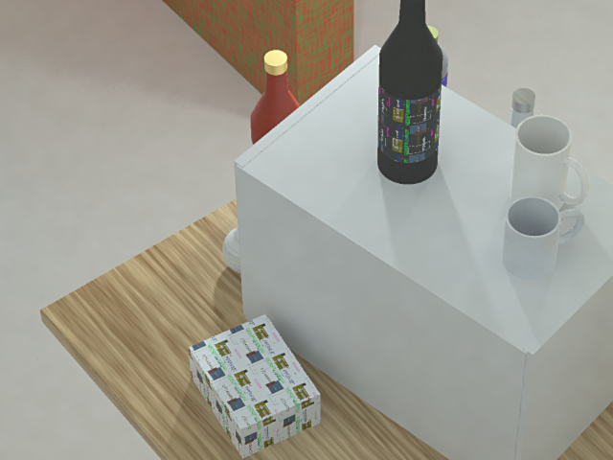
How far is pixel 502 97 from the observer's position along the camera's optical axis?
171.30 inches

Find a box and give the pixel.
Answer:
(255, 385)

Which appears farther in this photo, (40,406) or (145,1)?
(145,1)

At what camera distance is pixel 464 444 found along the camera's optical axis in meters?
2.564

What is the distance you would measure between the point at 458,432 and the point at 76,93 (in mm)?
2027

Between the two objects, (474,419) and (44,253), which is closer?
(474,419)

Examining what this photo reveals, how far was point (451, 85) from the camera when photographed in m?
4.376

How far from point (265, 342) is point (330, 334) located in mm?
91

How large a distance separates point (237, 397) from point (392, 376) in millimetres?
203

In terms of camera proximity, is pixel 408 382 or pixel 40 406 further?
pixel 40 406

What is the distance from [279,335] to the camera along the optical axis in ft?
8.754

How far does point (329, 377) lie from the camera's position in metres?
2.705

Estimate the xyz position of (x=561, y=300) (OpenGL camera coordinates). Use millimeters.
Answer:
(303, -84, -2388)

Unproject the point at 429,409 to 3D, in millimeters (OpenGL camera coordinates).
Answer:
(157, -230, -2572)

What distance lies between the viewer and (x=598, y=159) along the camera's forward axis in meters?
4.227

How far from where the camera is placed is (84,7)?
4.558m

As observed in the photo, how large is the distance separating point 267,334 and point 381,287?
9.98 inches

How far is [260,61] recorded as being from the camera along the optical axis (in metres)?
4.289
